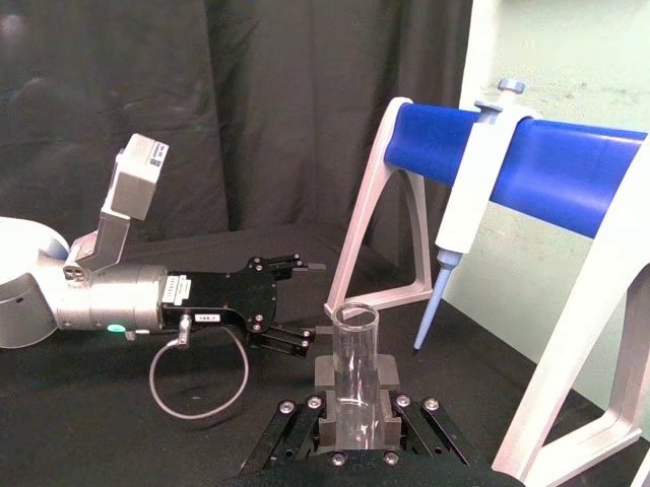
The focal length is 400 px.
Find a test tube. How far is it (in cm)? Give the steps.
Location: (355, 320)
Opposite edges: (334, 376), (378, 375)
Span in the image = √((378 - 334)² + (376 - 375)²) = 44 px
Actual span ≈ 1.6 cm
Distance = focal length · actual span / span in the image = 400 · 1.6 / 44 = 14.5 cm
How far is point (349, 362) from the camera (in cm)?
14.4
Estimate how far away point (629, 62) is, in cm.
56.7
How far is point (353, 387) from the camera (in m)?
0.15
